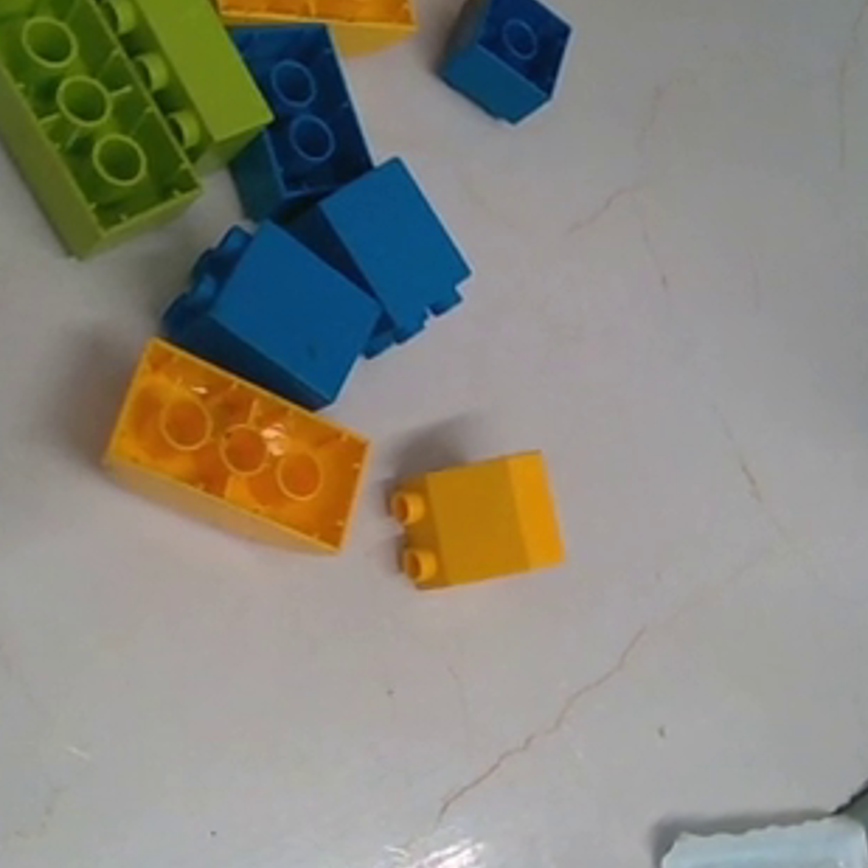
If a cursor that belongs on the blue brick at pixel (x=509, y=40) sat on the lime green brick at pixel (x=96, y=153) instead, which way would it be off, right or left? left
Hooking the lime green brick at pixel (x=96, y=153) and towing it leftward across the picture would take it which way, toward the centre or away from the centre? away from the centre
